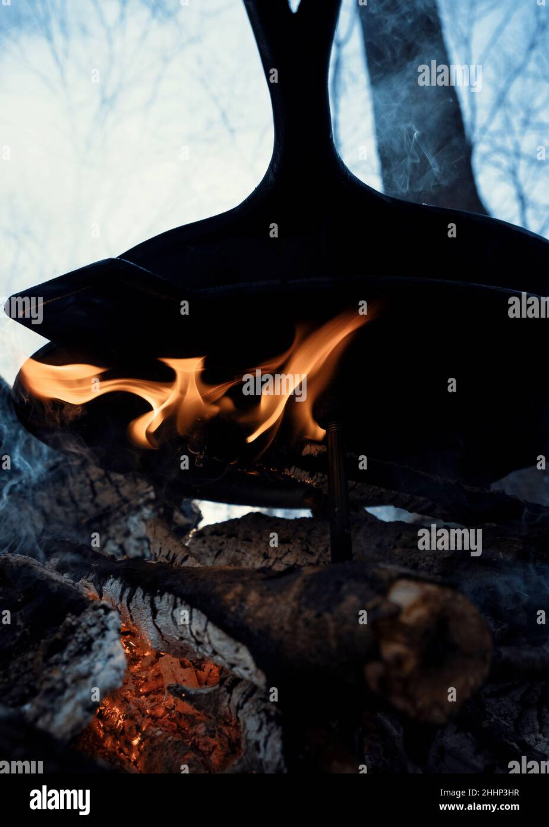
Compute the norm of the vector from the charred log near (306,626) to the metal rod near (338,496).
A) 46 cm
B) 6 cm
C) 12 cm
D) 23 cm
C
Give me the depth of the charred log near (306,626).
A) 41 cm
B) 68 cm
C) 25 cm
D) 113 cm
C
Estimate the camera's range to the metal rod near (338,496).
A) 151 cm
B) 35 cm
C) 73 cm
B
